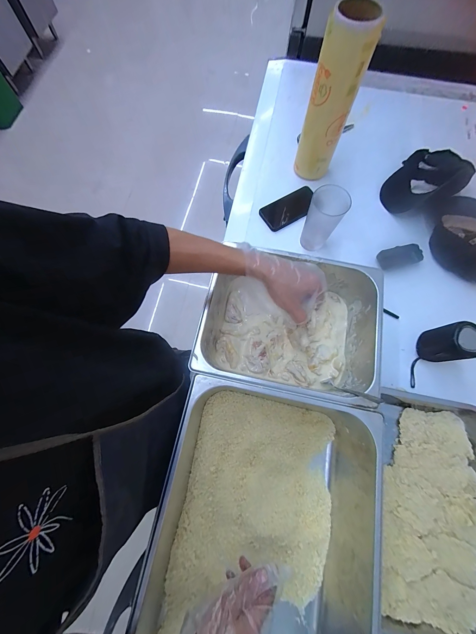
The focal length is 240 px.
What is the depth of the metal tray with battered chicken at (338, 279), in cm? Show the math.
Edge pixels: (204, 304), (381, 340)
Physical size parallel to the image plane: about 36.4 cm
Size in pixels = sqrt((381 - 204)^2 + (340 - 304)^2) = 181 px
Depth = focal length * physical size / size in pixels = 240 * 36.4 / 181 = 48.3 cm
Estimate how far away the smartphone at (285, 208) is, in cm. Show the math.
Edge pixels: (261, 219), (312, 192)
Physical size parallel to the image plane: about 15.7 cm
Size in pixels = sqrt((312 - 261)^2 + (219 - 192)^2) = 58 px
Depth = focal length * physical size / size in pixels = 240 * 15.7 / 58 = 65.0 cm
